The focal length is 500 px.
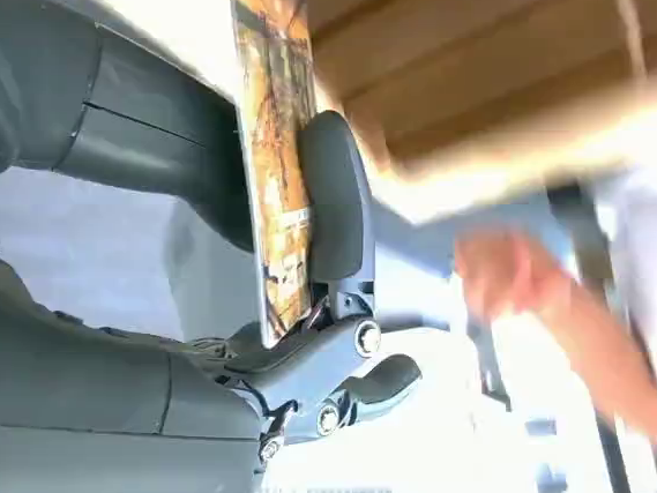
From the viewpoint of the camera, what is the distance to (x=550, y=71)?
0.633ft

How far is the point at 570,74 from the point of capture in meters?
0.190

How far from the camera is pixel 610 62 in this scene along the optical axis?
0.184 m

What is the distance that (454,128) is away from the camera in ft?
0.699

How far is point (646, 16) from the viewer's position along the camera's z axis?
176 mm

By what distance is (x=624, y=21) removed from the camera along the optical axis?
0.180 meters
